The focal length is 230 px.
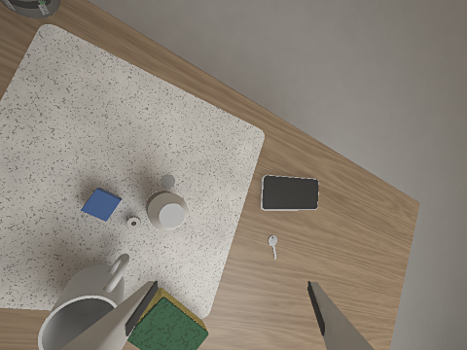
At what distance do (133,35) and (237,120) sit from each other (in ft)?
0.682

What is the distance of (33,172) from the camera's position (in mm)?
346

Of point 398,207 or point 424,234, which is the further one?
point 424,234

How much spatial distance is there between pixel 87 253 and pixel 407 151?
7.318 ft

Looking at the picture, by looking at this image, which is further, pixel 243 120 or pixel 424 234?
pixel 424 234

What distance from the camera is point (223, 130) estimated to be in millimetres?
443

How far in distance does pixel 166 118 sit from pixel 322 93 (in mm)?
1333

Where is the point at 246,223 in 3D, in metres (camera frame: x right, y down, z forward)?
(0.029, 0.094, 0.460)

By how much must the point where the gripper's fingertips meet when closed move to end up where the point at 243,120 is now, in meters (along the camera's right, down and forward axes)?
(0.023, -0.169, 0.323)

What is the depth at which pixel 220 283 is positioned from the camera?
0.441 meters

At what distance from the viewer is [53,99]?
35.4 cm

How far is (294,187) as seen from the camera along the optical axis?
0.493m

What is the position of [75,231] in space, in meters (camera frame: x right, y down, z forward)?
(-0.219, 0.080, 0.362)

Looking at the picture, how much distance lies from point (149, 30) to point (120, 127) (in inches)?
36.31

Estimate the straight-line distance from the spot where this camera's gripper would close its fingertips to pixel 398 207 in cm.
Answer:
71.1

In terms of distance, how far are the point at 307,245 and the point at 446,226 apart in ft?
8.107

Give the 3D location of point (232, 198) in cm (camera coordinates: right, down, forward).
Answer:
(0.3, 4.5, 44.9)

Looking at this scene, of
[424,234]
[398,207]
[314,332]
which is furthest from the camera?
[424,234]

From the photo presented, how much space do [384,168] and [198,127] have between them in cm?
177.8

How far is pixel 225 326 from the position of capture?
0.443m

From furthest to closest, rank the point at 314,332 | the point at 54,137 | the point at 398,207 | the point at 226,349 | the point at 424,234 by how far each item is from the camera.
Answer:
the point at 424,234
the point at 398,207
the point at 314,332
the point at 226,349
the point at 54,137

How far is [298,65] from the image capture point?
4.543ft

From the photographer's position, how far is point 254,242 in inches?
18.36

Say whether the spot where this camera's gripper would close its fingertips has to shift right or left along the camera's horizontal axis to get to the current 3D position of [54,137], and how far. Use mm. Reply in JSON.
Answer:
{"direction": "left", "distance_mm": 242}

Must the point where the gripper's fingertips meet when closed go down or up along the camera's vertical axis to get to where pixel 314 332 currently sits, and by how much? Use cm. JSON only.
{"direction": "down", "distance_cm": 30.3}

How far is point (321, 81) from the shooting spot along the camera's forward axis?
4.769 feet
